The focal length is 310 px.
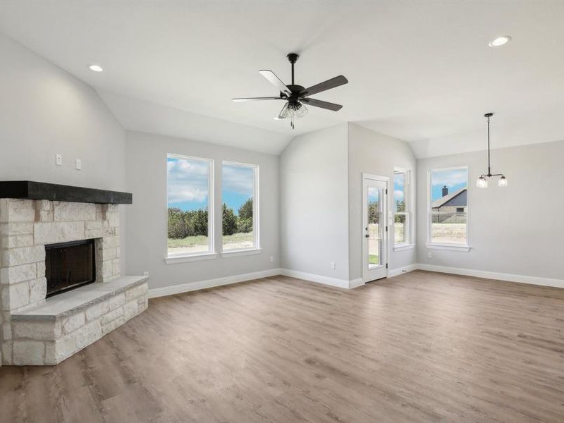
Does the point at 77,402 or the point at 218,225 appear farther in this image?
the point at 218,225

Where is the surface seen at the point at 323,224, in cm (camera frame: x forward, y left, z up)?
(597, -81, -25)

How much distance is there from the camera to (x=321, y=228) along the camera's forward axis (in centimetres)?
600

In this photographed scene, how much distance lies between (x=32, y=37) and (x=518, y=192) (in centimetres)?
772

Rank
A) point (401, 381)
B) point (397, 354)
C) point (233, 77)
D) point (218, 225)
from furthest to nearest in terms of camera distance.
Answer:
point (218, 225)
point (233, 77)
point (397, 354)
point (401, 381)

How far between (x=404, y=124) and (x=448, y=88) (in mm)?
1727

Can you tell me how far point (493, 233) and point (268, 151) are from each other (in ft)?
16.5

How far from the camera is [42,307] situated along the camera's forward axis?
3104mm

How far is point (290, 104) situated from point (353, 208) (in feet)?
9.65

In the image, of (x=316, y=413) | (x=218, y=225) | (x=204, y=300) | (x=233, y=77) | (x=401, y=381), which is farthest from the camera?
(x=218, y=225)

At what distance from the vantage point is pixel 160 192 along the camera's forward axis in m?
5.36

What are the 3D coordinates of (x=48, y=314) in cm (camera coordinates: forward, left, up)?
(294, 216, -95)

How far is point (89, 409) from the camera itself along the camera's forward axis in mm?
2259

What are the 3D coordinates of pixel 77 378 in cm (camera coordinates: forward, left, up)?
(270, 175, -143)

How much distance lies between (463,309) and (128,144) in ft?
18.8

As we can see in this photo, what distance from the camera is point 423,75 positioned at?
3.62 meters

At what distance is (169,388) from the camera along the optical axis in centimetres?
249

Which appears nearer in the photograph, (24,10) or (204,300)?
(24,10)

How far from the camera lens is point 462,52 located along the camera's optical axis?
3.06 meters

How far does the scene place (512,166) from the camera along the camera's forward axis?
5.97 meters

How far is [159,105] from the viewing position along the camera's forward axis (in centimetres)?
476

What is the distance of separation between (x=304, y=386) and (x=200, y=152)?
14.8 ft

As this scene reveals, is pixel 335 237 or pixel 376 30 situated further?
pixel 335 237
